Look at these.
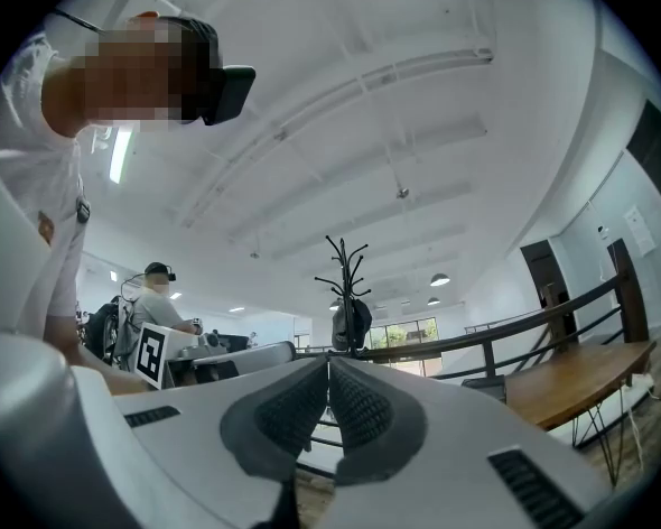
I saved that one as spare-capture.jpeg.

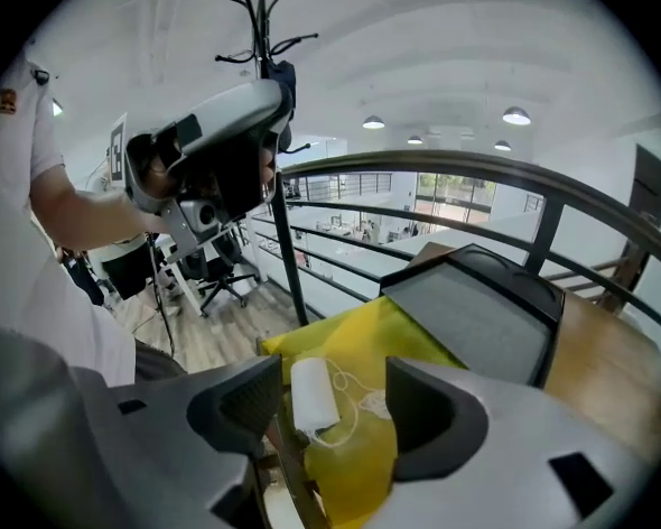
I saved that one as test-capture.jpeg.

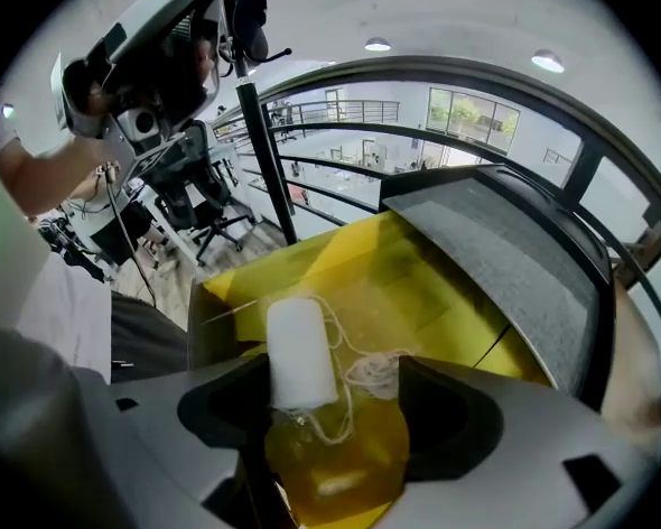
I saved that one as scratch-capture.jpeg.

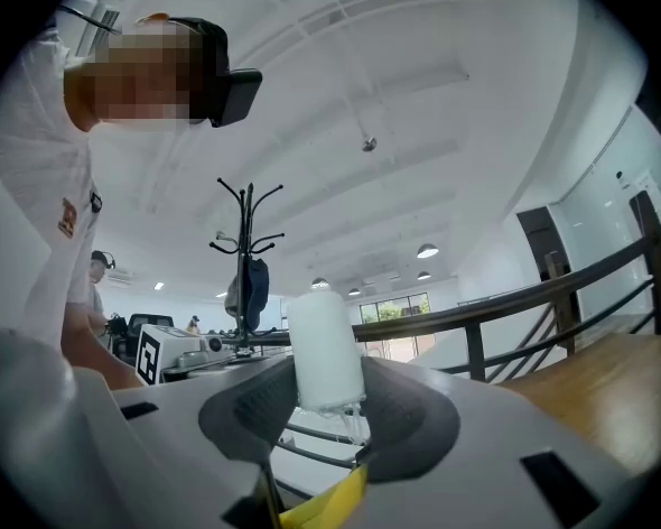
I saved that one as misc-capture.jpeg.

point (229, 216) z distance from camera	4.24 meters
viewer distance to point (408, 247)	6.50 meters
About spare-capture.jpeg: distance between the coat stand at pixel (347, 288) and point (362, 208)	3.54 meters
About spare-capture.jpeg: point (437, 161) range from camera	2.97 meters
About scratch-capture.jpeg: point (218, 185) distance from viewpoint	1.16 meters
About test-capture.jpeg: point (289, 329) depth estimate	1.22 meters
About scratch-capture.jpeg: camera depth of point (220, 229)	1.39 meters
